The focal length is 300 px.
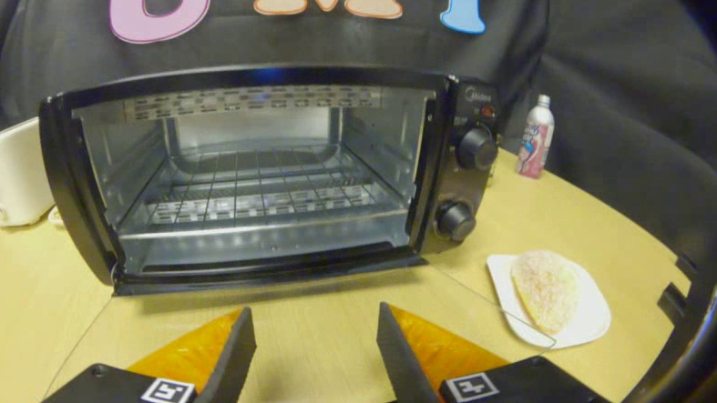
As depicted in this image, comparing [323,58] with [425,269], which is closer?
[425,269]

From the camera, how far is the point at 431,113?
216 millimetres

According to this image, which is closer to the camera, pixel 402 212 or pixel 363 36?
pixel 402 212

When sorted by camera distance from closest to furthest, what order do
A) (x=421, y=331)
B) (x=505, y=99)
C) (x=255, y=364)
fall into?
(x=421, y=331), (x=255, y=364), (x=505, y=99)

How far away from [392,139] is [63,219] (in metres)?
0.294

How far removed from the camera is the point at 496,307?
23.4 centimetres

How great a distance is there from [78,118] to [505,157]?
0.852m

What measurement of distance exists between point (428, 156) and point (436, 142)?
1.4cm

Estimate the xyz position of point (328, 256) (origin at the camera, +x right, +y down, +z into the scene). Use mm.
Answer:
(-23, 50, 231)

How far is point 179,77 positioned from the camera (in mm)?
135

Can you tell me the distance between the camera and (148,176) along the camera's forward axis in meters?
0.249

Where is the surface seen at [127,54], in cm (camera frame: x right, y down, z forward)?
(-50.6, -38.8, 43.9)

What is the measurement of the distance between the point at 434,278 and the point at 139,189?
296 millimetres

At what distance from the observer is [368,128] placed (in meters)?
0.335

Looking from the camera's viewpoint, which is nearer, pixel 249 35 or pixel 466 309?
pixel 466 309

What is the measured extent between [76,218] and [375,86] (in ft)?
0.764

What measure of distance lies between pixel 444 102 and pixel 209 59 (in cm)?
57.1

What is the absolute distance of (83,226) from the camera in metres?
0.141

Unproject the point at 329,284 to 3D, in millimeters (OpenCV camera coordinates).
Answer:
(-25, 85, 257)

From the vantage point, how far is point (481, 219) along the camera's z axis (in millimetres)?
404

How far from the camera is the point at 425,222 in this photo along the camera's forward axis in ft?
0.853

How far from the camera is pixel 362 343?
0.194m

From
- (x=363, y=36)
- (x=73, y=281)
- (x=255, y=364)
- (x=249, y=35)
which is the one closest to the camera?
(x=255, y=364)
